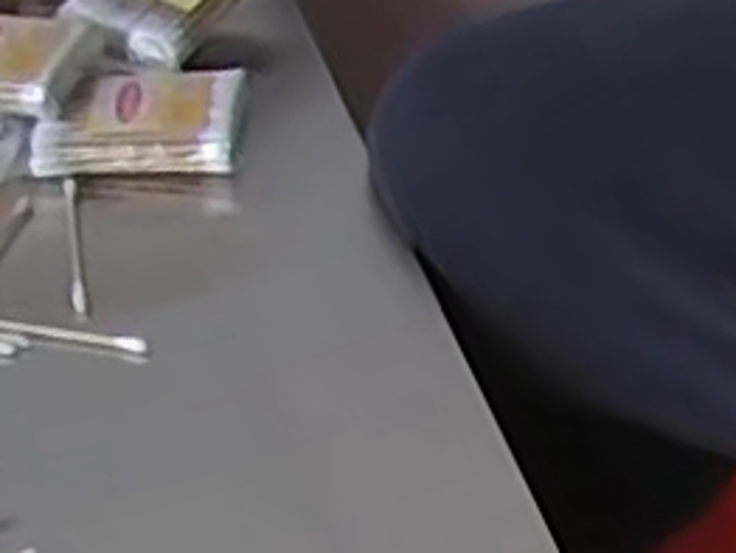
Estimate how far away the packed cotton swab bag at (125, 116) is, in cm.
57.3
